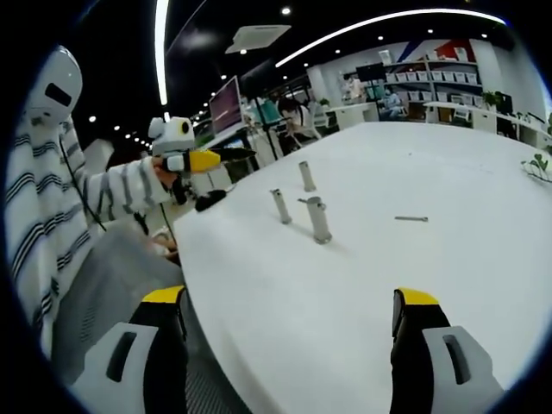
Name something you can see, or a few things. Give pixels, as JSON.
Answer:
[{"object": "striped sleeve", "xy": [104, 194]}]

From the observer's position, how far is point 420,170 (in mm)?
322

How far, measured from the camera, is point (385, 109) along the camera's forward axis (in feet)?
10.485

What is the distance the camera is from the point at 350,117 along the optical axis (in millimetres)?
2967

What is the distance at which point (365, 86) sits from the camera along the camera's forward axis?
3073 mm

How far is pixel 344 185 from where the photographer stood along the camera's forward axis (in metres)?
0.370

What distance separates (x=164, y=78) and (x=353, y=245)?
14.436 ft

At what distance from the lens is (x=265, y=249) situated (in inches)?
10.85

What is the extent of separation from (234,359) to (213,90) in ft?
18.069

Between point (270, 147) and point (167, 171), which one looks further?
point (270, 147)

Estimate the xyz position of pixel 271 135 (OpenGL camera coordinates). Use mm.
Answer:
(-167, 919, -2112)

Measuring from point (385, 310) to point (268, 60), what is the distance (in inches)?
84.57

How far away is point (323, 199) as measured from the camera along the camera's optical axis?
0.350 m

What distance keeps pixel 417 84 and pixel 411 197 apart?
5.186 meters

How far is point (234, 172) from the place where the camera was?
86.98 inches

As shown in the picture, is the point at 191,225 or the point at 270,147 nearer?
the point at 191,225

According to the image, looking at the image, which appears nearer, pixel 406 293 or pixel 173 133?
pixel 406 293

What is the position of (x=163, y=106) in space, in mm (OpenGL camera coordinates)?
(-3157, 2710, -3397)
